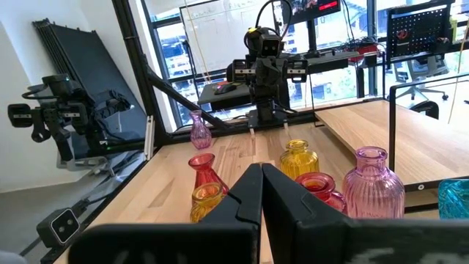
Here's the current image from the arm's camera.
Operator: Along the hand's own axes, what displacement gets it to the red vase at column 318, row 182? Give it in centimeters.
Robot: 5.9 cm to the right, 6.1 cm down and 8.6 cm forward.
Operator: How far away along the pointing direction is the tall pink vase at column 371, row 186 from the gripper fingertips? Give it in centimeters.
Robot: 10.9 cm.
Operator: Forward distance along the gripper's axis, fingertips to the small yellow vase at column 298, row 158? Give it in centimeters.
Robot: 22.8 cm.
Operator: Up-down offset from the TCP line to the tall pink vase at column 371, row 186, per the wrist camera? Give it in centimeters.
Robot: 8.0 cm down.
